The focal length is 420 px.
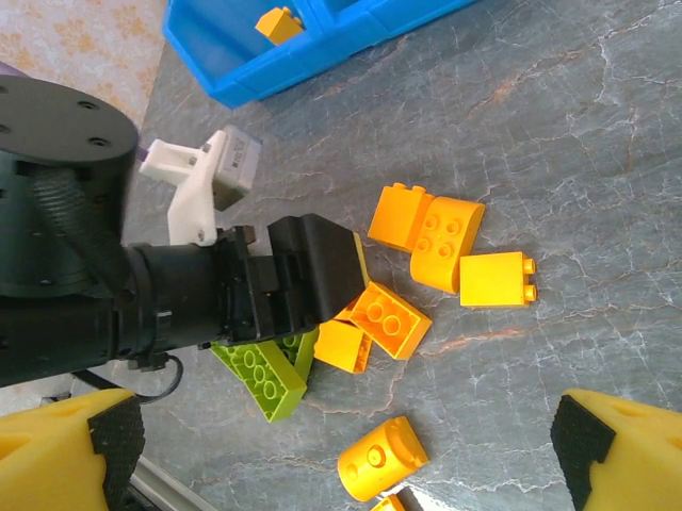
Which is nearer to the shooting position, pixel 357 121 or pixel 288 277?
pixel 288 277

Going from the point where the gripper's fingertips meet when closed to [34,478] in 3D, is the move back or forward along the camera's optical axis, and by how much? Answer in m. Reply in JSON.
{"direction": "back", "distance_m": 0.030}

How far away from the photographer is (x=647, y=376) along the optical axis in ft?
0.687

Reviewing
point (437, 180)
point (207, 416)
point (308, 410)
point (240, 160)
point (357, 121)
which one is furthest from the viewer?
point (207, 416)

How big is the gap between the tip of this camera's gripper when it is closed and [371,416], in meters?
0.219

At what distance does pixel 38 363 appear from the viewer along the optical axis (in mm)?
163

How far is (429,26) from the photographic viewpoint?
344 millimetres

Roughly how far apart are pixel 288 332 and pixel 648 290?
19.0 cm

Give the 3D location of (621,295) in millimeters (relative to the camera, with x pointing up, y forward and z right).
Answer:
(-24, 224, 150)

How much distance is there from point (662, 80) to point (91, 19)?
746mm

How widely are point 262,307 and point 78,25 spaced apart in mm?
670

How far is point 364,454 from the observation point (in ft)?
0.852

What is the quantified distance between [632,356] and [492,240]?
0.328 feet

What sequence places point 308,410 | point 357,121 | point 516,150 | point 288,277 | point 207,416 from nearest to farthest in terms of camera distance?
point 288,277, point 516,150, point 308,410, point 357,121, point 207,416

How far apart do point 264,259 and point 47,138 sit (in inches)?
4.09

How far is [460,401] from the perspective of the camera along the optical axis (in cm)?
26.1

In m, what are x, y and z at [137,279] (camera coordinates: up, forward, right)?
(-0.012, 0.185, -0.093)

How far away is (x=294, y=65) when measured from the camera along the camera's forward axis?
37.6cm

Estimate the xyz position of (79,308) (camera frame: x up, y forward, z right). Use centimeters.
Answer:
(-2.3, 16.8, -10.8)

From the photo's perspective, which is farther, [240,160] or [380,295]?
[380,295]

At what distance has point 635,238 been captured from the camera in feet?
0.741

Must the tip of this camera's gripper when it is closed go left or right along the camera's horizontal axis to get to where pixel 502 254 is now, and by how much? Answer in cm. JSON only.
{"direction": "right", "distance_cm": 9.5}

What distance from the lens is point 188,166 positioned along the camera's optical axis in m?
0.242

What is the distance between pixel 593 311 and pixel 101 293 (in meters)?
0.245

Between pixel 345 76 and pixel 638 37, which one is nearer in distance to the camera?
pixel 638 37

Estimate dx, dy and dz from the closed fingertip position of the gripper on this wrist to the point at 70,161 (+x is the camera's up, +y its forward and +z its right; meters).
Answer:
(0.062, 0.029, -0.082)

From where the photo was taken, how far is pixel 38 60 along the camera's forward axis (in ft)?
1.932
